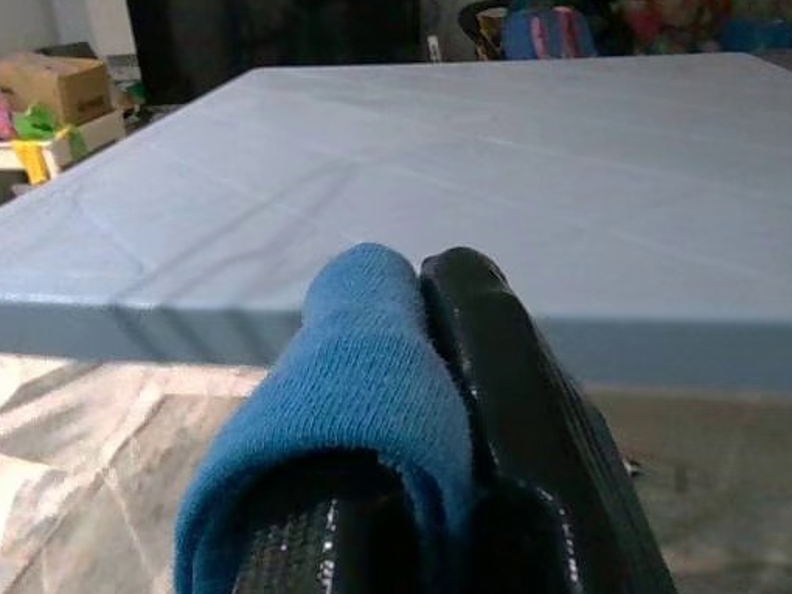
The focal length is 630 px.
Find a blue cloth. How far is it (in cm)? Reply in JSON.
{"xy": [361, 378], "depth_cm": 6.1}
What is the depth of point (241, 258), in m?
0.38
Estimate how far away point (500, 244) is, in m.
0.36
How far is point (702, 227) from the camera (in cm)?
36.7
